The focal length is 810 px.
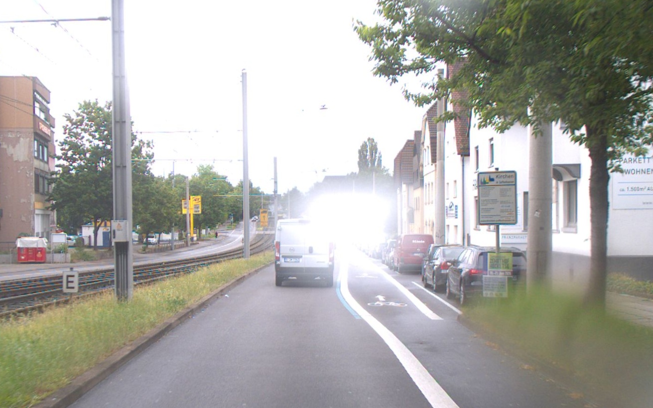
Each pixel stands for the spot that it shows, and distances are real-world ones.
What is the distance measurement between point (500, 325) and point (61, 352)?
7361 mm

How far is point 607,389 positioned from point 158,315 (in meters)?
8.55

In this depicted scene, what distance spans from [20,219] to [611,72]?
2798 inches

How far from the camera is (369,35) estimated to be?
1180 cm

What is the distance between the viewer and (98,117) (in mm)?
78870

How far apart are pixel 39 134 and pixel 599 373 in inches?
2885

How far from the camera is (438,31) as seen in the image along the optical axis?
11614 millimetres

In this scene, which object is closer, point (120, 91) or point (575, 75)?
point (575, 75)

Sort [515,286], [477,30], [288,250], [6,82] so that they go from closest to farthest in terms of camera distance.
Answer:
[477,30] < [515,286] < [288,250] < [6,82]

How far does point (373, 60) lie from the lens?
12273mm

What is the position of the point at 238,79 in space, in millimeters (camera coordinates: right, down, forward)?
(-4985, -6668, 45653)

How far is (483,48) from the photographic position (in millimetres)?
11089

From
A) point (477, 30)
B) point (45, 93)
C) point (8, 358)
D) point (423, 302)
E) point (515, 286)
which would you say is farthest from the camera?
point (45, 93)

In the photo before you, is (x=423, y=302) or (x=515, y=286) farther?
(x=423, y=302)

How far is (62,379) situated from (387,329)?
307 inches

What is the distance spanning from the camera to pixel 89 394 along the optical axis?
7678 mm

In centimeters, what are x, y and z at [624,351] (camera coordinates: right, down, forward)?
(335, 159, 922)

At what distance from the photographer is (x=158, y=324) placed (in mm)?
13454

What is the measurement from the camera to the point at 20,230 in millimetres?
73654

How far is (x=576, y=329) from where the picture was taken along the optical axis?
1217 centimetres

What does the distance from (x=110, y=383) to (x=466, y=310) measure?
31.3 ft

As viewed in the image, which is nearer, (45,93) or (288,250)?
(288,250)

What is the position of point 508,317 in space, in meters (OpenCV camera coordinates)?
(3.19, 1.91, 14.33)
